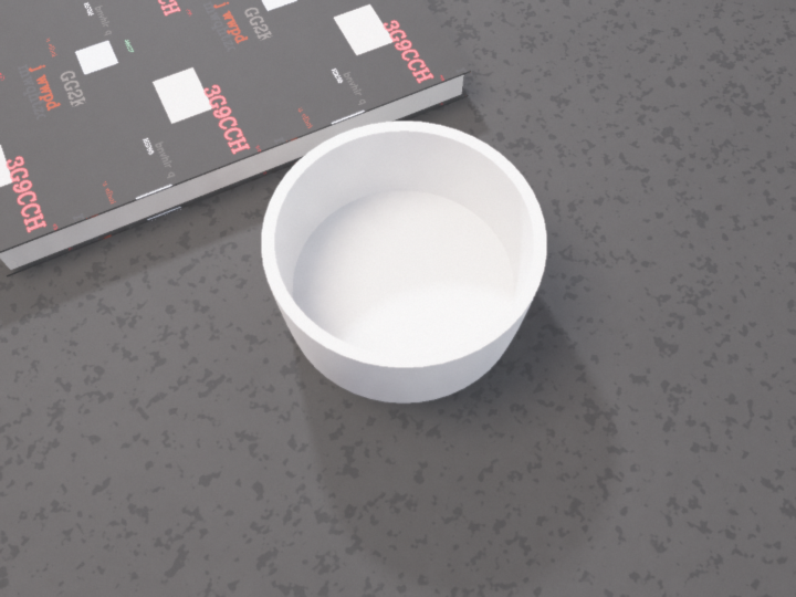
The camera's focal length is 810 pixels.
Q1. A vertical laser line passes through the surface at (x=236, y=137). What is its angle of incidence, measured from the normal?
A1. roughly 0°

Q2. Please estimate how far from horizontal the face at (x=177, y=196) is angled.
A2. roughly 90°

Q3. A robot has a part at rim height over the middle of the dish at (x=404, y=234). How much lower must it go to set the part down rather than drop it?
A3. roughly 0.031m

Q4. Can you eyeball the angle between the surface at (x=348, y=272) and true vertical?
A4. roughly 90°

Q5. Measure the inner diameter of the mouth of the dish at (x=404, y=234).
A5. roughly 0.077m

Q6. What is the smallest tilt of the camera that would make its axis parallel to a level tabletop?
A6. roughly 64°

